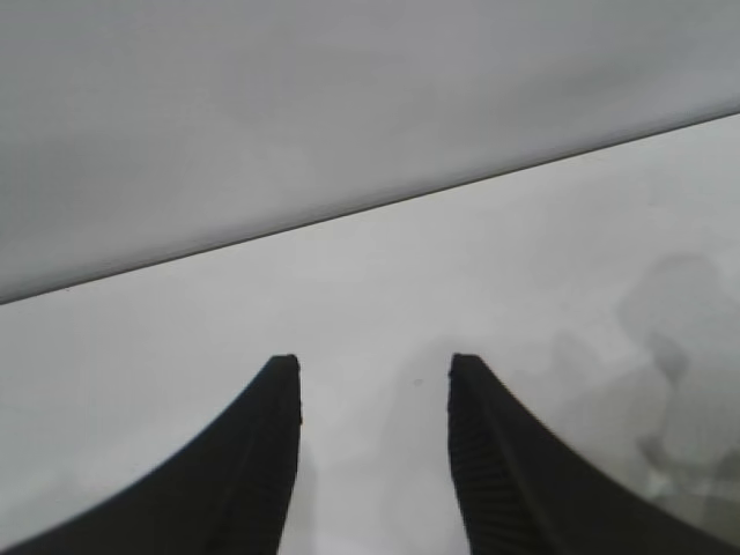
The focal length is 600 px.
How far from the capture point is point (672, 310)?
0.34 meters

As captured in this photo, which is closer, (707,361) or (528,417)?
(528,417)

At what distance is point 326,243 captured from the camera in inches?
12.68

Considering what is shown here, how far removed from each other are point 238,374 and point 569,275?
186mm

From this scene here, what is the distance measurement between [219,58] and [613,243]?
0.24 m

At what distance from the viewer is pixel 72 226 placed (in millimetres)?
288

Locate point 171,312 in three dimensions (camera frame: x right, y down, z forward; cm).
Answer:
(-10.0, 2.5, 29.3)

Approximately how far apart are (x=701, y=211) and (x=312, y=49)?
0.27 m

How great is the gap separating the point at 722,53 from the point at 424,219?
20.6 cm

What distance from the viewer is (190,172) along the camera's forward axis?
0.926 ft

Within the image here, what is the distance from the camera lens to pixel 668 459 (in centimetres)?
29.5

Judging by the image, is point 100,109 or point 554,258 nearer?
point 100,109

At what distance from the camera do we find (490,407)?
98 mm

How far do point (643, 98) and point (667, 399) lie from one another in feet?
0.60

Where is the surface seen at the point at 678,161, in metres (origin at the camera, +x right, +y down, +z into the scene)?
(0.194, -0.065, 0.387)

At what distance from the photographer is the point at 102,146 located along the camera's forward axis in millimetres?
245

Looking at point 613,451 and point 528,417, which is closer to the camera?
point 528,417

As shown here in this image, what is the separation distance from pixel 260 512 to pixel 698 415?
29.0 cm

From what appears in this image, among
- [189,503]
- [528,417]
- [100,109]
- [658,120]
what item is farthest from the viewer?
[658,120]

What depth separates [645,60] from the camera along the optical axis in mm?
337

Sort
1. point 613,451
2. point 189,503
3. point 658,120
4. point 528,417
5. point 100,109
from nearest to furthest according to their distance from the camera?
point 189,503 < point 528,417 < point 100,109 < point 613,451 < point 658,120

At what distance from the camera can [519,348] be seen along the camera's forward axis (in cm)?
30.9

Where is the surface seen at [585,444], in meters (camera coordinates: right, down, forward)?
(0.101, 0.088, 0.290)
